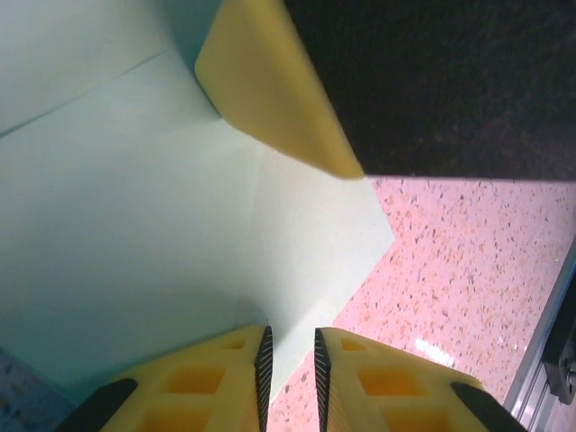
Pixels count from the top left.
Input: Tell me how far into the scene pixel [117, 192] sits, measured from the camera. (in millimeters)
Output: Its depth is about 70 mm.
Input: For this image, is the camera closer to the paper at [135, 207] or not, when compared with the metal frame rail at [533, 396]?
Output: yep
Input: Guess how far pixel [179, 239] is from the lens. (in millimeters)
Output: 79 mm from the camera.
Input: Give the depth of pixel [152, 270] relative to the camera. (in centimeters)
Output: I'd say 7.6 cm.
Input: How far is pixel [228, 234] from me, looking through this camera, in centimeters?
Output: About 8.6 cm from the camera.
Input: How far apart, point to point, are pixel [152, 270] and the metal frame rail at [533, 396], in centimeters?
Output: Estimated: 29.2 cm.
